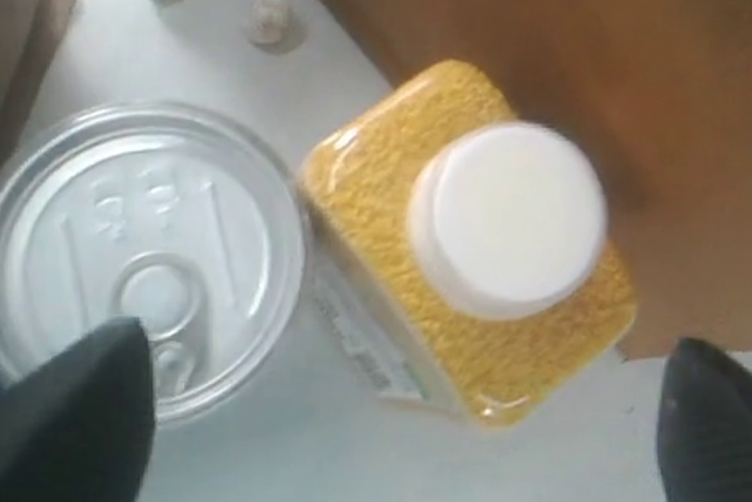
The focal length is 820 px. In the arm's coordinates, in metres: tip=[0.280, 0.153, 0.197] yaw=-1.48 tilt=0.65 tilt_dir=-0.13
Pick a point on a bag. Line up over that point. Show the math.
Bag: pixel (639, 5)
Going straight down, the gripper lands at: (318, 413)
Offset right in the image ≈ 0.059 m
Offset up in the image ≈ 0.092 m
Image right, in the arm's axes = (cos(yaw), sin(yaw)) = (cos(-1.48), sin(-1.48)) = (0.091, -0.996)
Image up, in the arm's axes = (-sin(yaw), cos(yaw)) = (0.996, 0.091)
Move = offset right × image right + offset up × image up = 0.059 × (0.091, -0.996) + 0.092 × (0.996, 0.091) = (0.097, -0.050) m
Target = tip + move = (0.280, 0.153) + (0.097, -0.050) = (0.377, 0.103) m
Length of the move = √(0.097² + (-0.050)²) = 0.109 m
Lined up already (within 0.02 m)? 0.109 ≥ 0.02, so no
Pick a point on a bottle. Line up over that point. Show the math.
Bottle: pixel (507, 221)
Going straight down, the gripper lands at: (318, 413)
Offset right in the image ≈ 0.026 m
Offset up in the image ≈ 0.039 m
Image right, in the arm's axes = (cos(yaw), sin(yaw)) = (cos(-1.48), sin(-1.48)) = (0.091, -0.996)
Image up, in the arm's axes = (-sin(yaw), cos(yaw)) = (0.996, 0.091)
Move = offset right × image right + offset up × image up = 0.026 × (0.091, -0.996) + 0.039 × (0.996, 0.091) = (0.041, -0.022) m
Target = tip + move = (0.280, 0.153) + (0.041, -0.022) = (0.321, 0.131) m
Length of the move = √(0.041² + (-0.022)²) = 0.047 m
Lined up already (within 0.02 m)? 0.047 ≥ 0.02, so no
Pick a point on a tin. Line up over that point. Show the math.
Tin: pixel (141, 255)
Going straight down, the gripper lands at: (318, 413)
Offset right in the image ≈ -0.052 m
Offset up in the image ≈ 0.035 m
Image right, in the arm's axes = (cos(yaw), sin(yaw)) = (cos(-1.48), sin(-1.48)) = (0.091, -0.996)
Image up, in the arm's axes = (-sin(yaw), cos(yaw)) = (0.996, 0.091)
Move = offset right × image right + offset up × image up = -0.052 × (0.091, -0.996) + 0.035 × (0.996, 0.091) = (0.030, 0.055) m
Target = tip + move = (0.280, 0.153) + (0.030, 0.055) = (0.310, 0.208) m
Length of the move = √(0.030² + 0.055²) = 0.063 m
Lined up already (within 0.02 m)? 0.063 ≥ 0.02, so no
